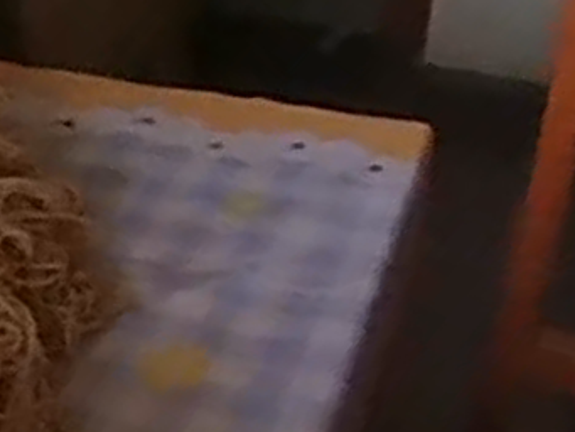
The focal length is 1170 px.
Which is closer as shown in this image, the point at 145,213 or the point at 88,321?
the point at 88,321

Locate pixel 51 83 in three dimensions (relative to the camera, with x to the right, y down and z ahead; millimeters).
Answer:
(-180, -102, 882)

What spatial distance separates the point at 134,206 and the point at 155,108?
0.412ft

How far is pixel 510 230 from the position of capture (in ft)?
4.835

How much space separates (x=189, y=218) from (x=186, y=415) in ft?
0.587

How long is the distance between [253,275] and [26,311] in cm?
16.5

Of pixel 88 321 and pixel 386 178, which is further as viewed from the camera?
pixel 386 178

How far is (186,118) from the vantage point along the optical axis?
0.853 metres

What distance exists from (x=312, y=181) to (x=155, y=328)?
185 millimetres

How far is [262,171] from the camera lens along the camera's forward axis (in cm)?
81.4

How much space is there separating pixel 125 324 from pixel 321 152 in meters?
0.233

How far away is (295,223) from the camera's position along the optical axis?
75.2 centimetres

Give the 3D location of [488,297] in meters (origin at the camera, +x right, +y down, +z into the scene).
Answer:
(0.246, 0.103, 1.490)

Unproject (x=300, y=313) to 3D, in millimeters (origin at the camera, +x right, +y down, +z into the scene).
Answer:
(7, 57, 688)

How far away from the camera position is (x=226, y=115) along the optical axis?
0.863 meters

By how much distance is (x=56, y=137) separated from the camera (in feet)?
2.701

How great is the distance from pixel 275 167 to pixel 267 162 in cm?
1.1

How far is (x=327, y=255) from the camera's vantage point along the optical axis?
725mm

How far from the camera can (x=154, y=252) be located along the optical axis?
0.723m

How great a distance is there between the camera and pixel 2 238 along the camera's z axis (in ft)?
2.118
